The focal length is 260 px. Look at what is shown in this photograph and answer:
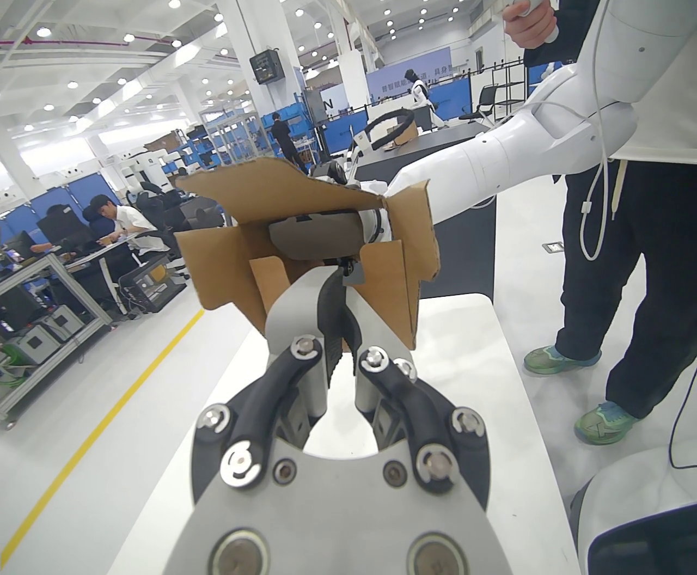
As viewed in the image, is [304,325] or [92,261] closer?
[304,325]

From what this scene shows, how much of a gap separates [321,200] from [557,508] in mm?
399

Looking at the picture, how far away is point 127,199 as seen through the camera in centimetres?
336.9

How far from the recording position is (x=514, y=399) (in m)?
0.37

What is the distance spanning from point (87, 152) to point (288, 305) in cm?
755.9

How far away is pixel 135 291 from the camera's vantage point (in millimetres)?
2470

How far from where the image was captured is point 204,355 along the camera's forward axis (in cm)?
179.8

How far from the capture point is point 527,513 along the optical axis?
0.868ft

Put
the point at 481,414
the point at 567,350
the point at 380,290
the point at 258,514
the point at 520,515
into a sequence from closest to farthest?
the point at 258,514
the point at 380,290
the point at 520,515
the point at 481,414
the point at 567,350

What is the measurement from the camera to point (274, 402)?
71 millimetres

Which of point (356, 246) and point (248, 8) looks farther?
point (248, 8)

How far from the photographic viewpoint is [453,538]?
0.05 meters

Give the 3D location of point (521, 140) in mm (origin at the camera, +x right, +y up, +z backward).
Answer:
(216, 179, -296)

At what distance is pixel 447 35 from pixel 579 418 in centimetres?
773.2

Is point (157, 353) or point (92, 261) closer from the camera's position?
point (157, 353)

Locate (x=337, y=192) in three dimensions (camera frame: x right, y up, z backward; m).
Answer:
(-0.001, 0.047, -0.124)

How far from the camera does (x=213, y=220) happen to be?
169.51 inches

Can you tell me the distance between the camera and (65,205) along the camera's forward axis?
7.026 feet

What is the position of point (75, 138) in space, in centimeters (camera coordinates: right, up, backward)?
(-530.5, 306.5, -472.8)

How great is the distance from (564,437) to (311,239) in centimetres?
118.2

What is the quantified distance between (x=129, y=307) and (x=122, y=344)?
0.52 metres

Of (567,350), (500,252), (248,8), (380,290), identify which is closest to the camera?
(380,290)

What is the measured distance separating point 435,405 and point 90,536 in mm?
1791
